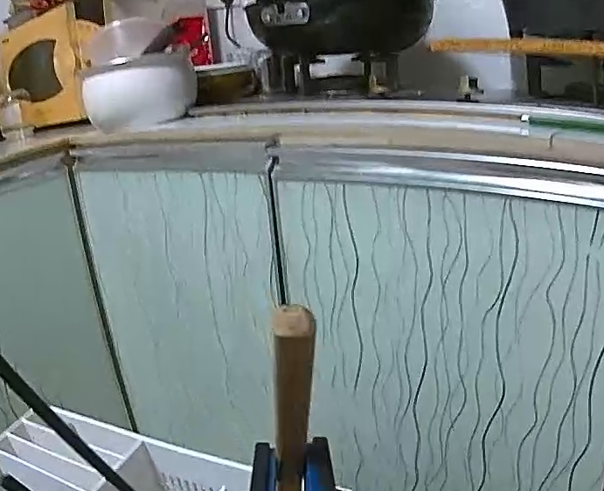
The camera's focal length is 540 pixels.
**Camera-wise, the spot at pixel <80, 190> or the spot at pixel <525, 433>, which is closer?**
the spot at pixel <525, 433>

**Range to the spot at pixel <510, 440> (centimetres)? Roughly is fine.**
56 cm

**Please report the distance between the lens and the spot at pixel <115, 463>. I need it in centimetres. Roughly is fine.**
29 cm

**What depth does the camera see the spot at pixel <73, 134> at (centimetres)? Roughly is fine.**
92 cm

**I need to know: is the spot at pixel <331, 64> over 200 cm from the camera? Write 1 for yes and 0 for no.**
0

**Find the distance between the spot at pixel <503, 472> and the camera. I need it in centimetres. Roughly is fine.**
57 cm

**How far is the spot at pixel <525, 433> from the spot at pixel <73, 134> (centimetres)? Roughly is fine.**
88 cm

